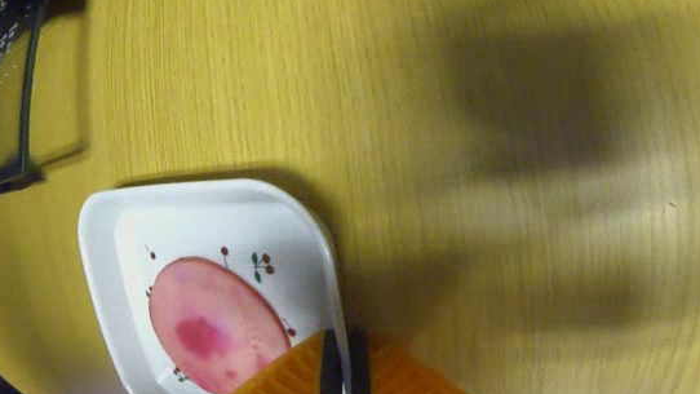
(1) Could you estimate how far the surface at (451,133) is from the camera? Don't use digits.
Solution: thirteen centimetres
(2) Is the surface at (406,38) at less than 20 centimetres from the camera?
Solution: yes
(3) Which is at a greater distance from the camera, the plate at pixel (122,255) or the surface at (629,261)?
Solution: the plate at pixel (122,255)
(4) Estimate the distance that separates the surface at (231,31) and the plate at pixel (122,255). Don't use digits.
Solution: fourteen centimetres
(5) Guess how far the surface at (231,31) is from the lens. Don't use digits.
Solution: sixteen centimetres
(6) Quick check: how far is the surface at (629,261) from the surface at (451,133)? Don't use digits.
Solution: eight centimetres
